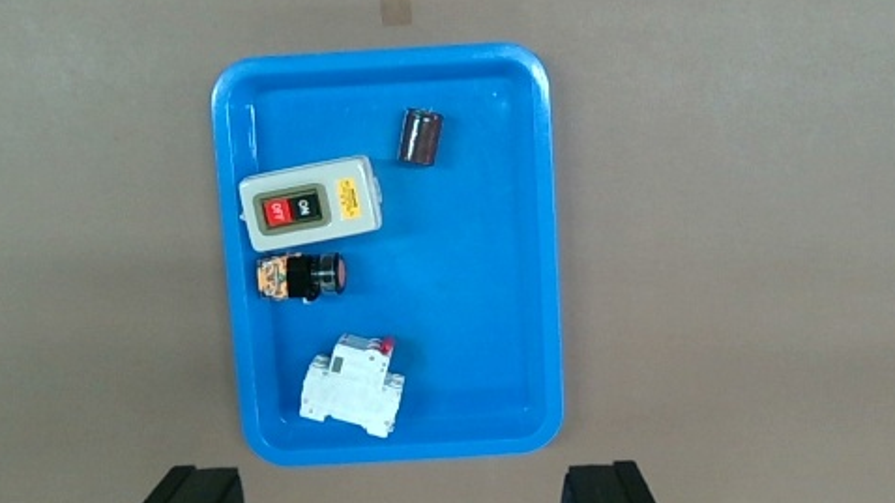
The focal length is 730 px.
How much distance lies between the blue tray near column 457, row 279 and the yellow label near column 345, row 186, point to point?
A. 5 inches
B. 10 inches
A. 5 inches
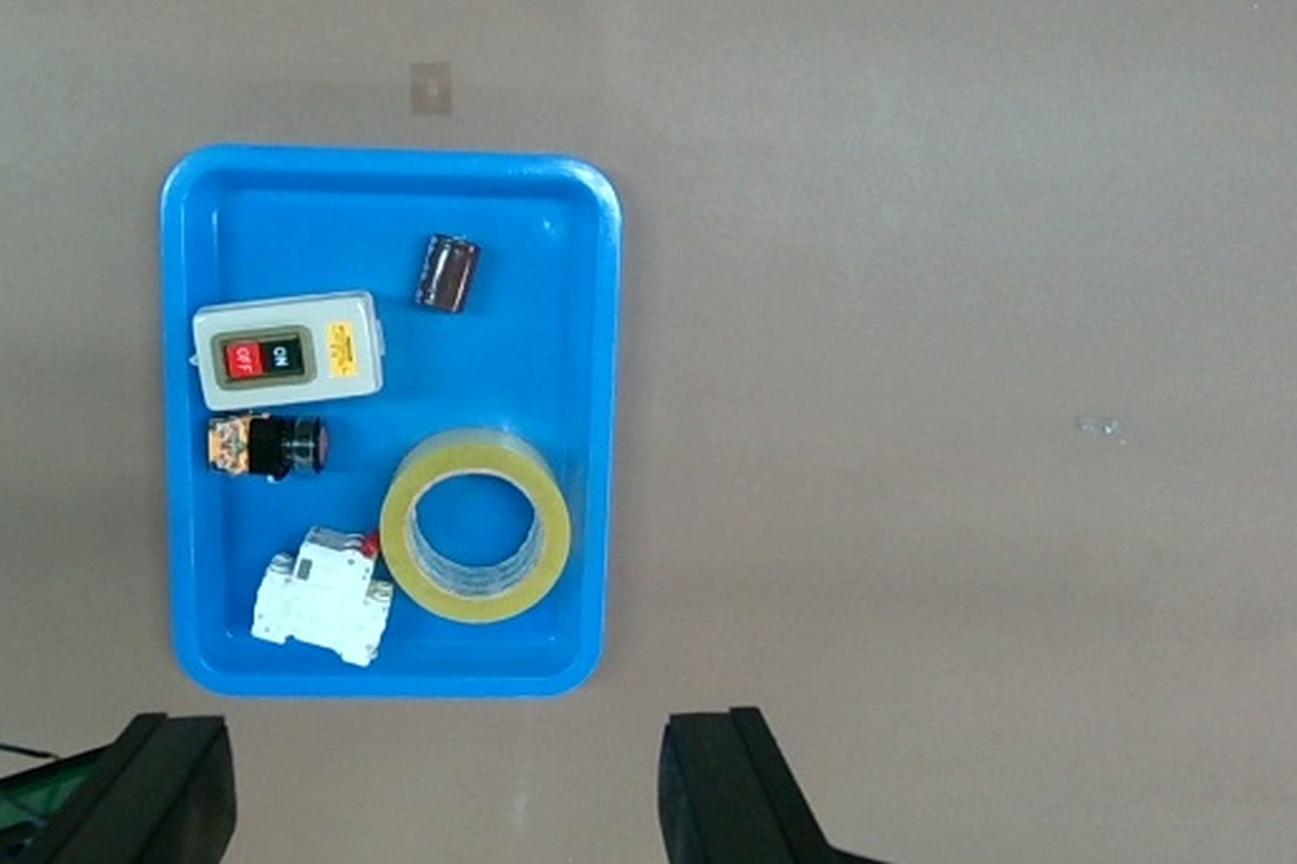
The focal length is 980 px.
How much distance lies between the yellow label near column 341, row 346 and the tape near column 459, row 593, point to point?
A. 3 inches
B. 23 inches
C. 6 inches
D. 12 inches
C. 6 inches
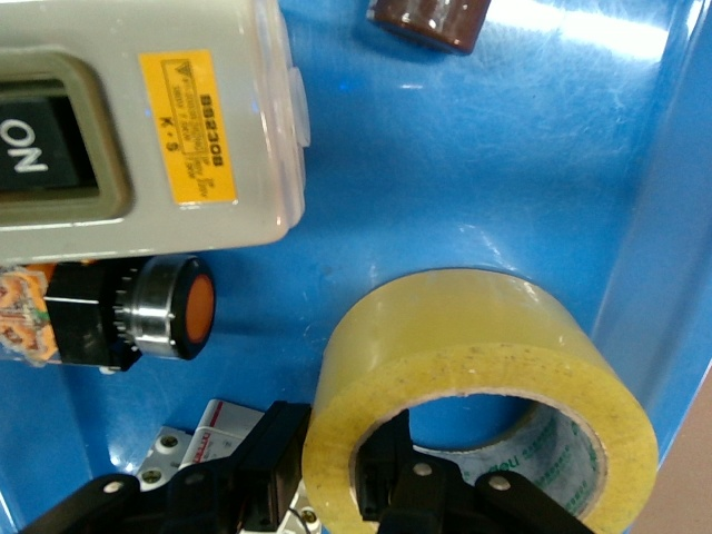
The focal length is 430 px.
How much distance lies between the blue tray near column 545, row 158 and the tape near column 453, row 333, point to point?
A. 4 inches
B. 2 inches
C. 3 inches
C. 3 inches
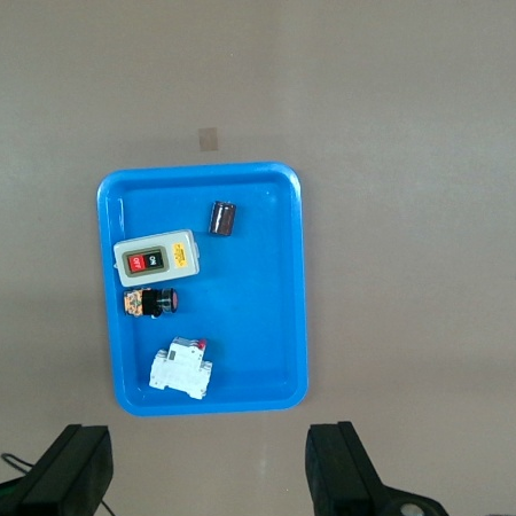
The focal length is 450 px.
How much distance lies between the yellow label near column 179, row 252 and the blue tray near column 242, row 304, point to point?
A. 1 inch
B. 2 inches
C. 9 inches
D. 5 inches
D. 5 inches
